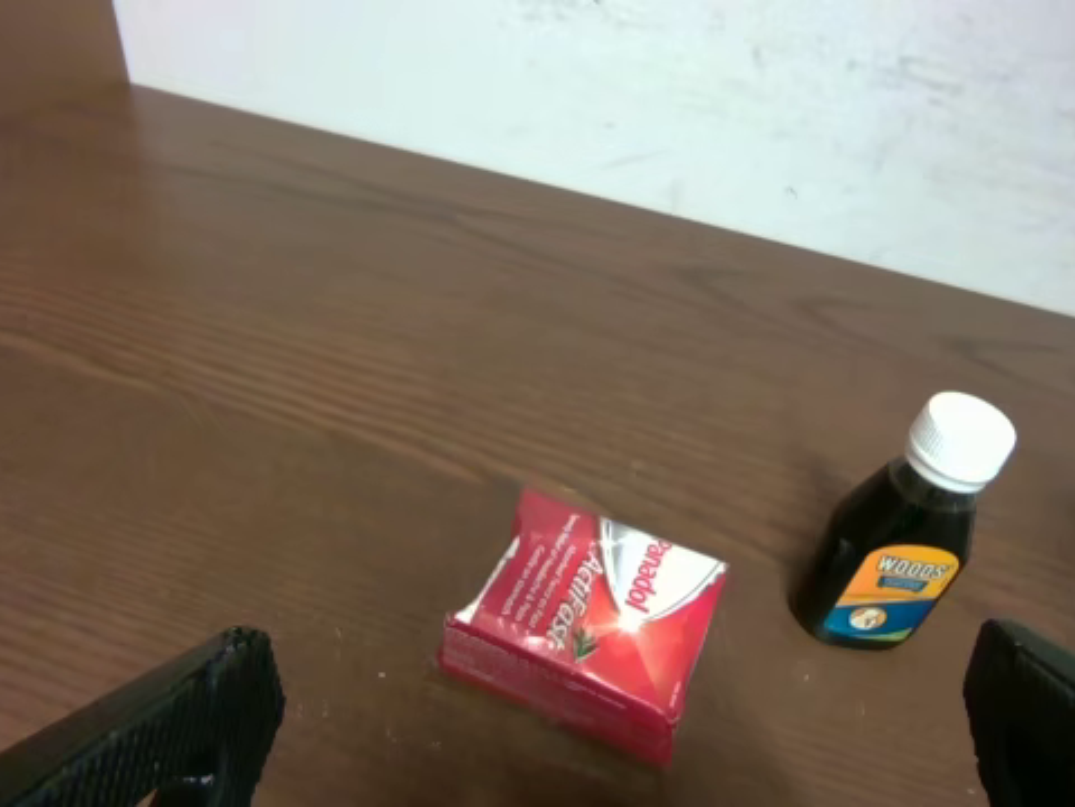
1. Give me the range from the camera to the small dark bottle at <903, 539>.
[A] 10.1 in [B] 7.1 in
A
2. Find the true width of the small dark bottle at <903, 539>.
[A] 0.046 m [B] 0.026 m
A
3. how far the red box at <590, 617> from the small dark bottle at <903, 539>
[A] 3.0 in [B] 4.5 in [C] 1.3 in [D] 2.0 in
B
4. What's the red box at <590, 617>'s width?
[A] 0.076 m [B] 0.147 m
A
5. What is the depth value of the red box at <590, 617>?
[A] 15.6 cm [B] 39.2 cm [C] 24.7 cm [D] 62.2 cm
C
